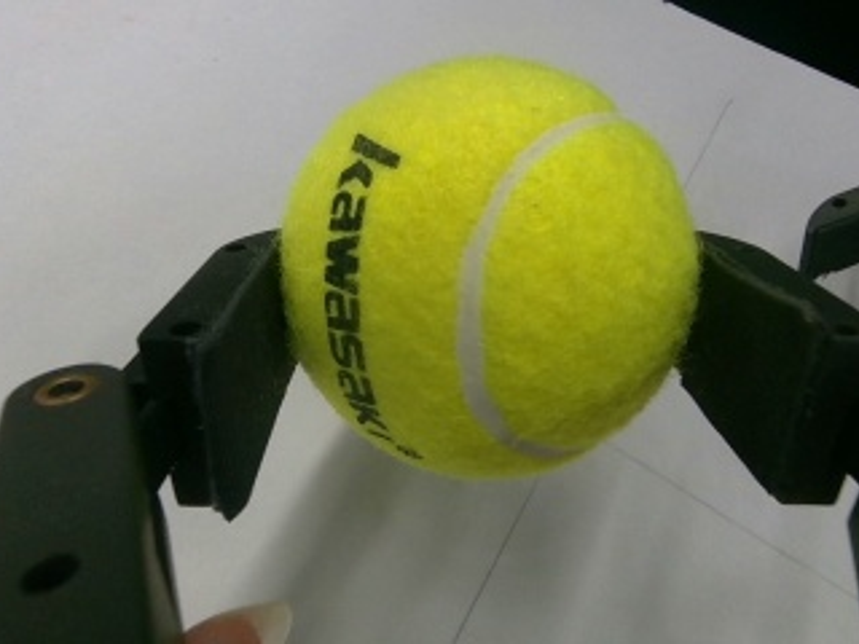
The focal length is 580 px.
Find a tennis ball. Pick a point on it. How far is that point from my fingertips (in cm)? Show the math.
Where the fingertips would meet: pixel (471, 296), depth: about 10.8 cm
Tennis ball: pixel (489, 245), depth: about 6.4 cm
Ahead = object depth - fingertip depth = 6.4 - 10.8 = -4.4 cm
Right of the fingertips: about 0.0 cm
Down from the fingertips: about -0.4 cm
Straight-line distance = sqrt(ahead^2 + right^2 + down^2) = sqrt((-4.4)^2 + 0.0^2 + (-0.4)^2) = 4.4 cm
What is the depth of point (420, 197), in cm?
6.5
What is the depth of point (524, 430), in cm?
7.1
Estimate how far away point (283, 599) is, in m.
0.127
